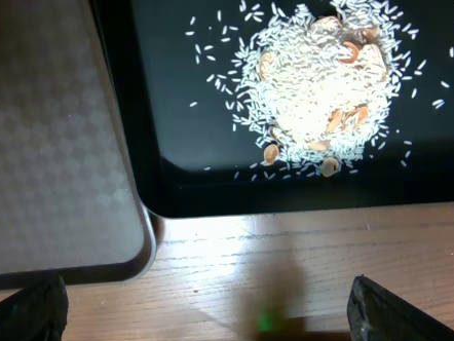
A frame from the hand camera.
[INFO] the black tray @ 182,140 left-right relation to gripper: left
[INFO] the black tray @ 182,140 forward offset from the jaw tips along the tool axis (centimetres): 18.5
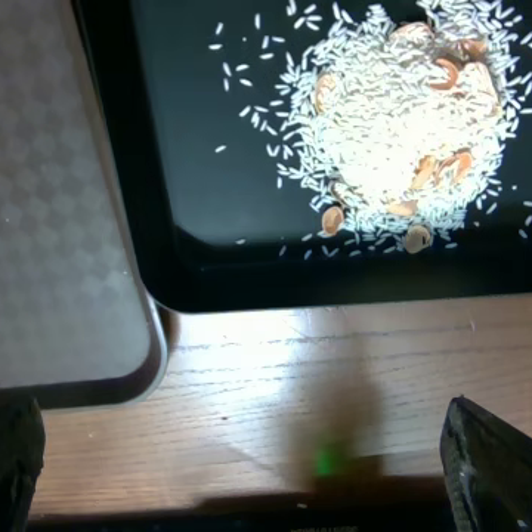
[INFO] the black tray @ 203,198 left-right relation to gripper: left
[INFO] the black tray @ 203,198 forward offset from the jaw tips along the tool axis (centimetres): 18.5
